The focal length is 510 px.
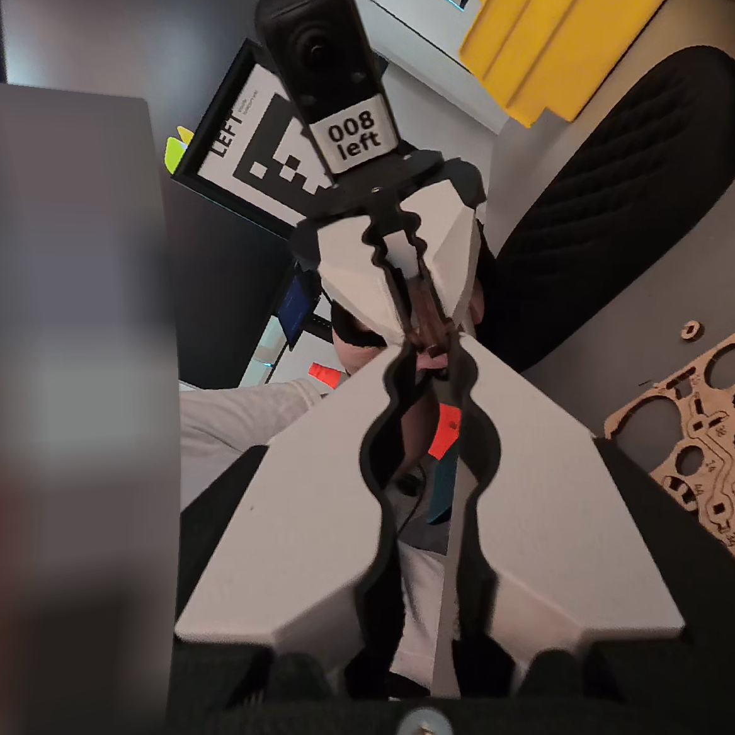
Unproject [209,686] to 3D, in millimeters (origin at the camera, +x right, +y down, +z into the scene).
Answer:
(-18, 37, 60)

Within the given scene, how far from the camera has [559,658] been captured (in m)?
0.056

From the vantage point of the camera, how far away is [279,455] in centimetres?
9.5

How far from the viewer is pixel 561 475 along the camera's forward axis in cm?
8.3

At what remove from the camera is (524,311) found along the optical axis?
273 mm

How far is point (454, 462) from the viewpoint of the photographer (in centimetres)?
155.8

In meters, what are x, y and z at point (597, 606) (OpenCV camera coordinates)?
(0.030, 0.032, 0.062)

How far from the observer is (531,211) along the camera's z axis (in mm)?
331

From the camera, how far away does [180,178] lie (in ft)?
2.575

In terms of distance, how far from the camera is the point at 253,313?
202.8 centimetres

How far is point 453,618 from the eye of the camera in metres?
0.238
